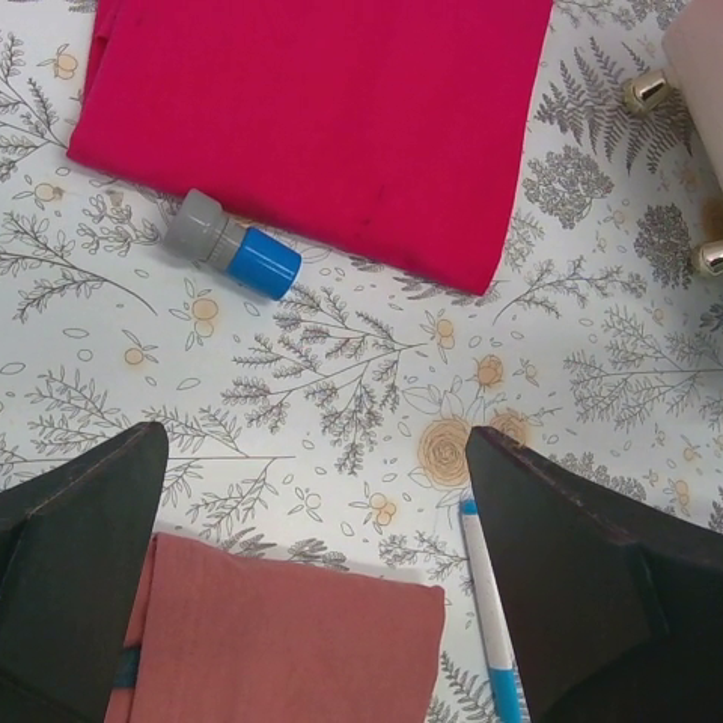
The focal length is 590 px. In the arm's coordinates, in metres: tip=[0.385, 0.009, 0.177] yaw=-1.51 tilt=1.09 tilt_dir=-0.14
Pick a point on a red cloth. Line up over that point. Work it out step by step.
Red cloth: at (351, 124)
Spot straight below the gripper: (211, 455)
Offset right in the image ≈ 0.066 m
Offset up in the image ≈ 0.179 m
Image right, in the arm's axes = (cos(yaw), sin(yaw)) = (cos(-1.51), sin(-1.51)) = (0.061, -0.998)
Image up, in the arm's axes = (-sin(yaw), cos(yaw)) = (0.998, 0.061)
Move = offset right · image right + offset up · image up = 0.066 · (0.061, -0.998) + 0.179 · (0.998, 0.061) = (0.183, -0.055) m
Target = tip + move = (0.385, 0.009) + (0.183, -0.055) = (0.568, -0.046) m
Distance to move = √(0.183² + (-0.055)²) = 0.191 m
Lined up to begin with (within 0.02 m)? 0.191 ≥ 0.02, so no
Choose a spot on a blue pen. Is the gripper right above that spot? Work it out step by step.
Blue pen: at (481, 588)
Spot straight below the gripper: (211, 455)
Offset right in the image ≈ 0.154 m
Offset up in the image ≈ -0.072 m
Image right, in the arm's axes = (cos(yaw), sin(yaw)) = (cos(-1.51), sin(-1.51)) = (0.061, -0.998)
Image up, in the arm's axes = (-sin(yaw), cos(yaw)) = (0.998, 0.061)
Move = offset right · image right + offset up · image up = 0.154 · (0.061, -0.998) + (-0.072) · (0.998, 0.061) = (-0.062, -0.158) m
Target = tip + move = (0.385, 0.009) + (-0.062, -0.158) = (0.323, -0.149) m
Distance to move = √((-0.062)² + (-0.158)²) = 0.170 m
Lined up (within 0.02 m)? 0.170 ≥ 0.02, so no
